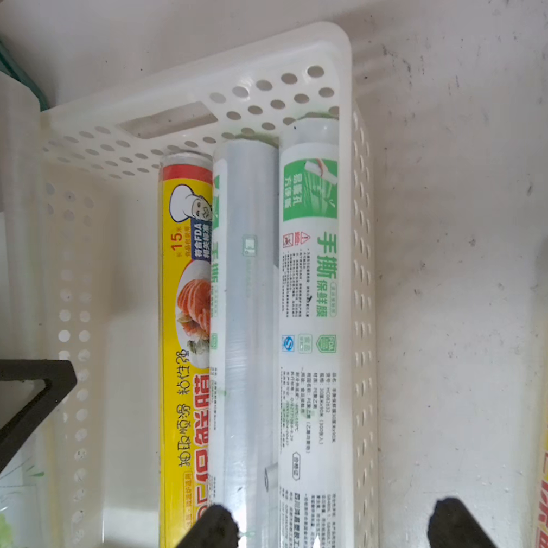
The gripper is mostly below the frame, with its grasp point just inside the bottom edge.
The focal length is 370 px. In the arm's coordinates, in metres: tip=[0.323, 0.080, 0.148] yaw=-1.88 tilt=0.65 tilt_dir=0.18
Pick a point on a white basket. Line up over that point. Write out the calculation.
White basket: pixel (283, 77)
Going straight down, the gripper lands at: (396, 431)
Error right in the image ≈ -0.046 m
Error up in the image ≈ 0.177 m
Image right, in the arm's axes = (cos(yaw), sin(yaw)) = (cos(-1.88), sin(-1.88)) = (-0.304, -0.953)
Image up, in the arm's axes = (-sin(yaw), cos(yaw)) = (0.953, -0.304)
Move = error right × image right + error up × image up = -0.046 × (-0.304, -0.953) + 0.177 × (0.953, -0.304) = (0.183, -0.010) m
New position = tip + move = (0.323, 0.080) + (0.183, -0.010) = (0.506, 0.070) m
Distance to move = √(0.183² + (-0.010)²) = 0.183 m
Lined up before the move (within 0.02 m)? 0.183 ≥ 0.02, so no
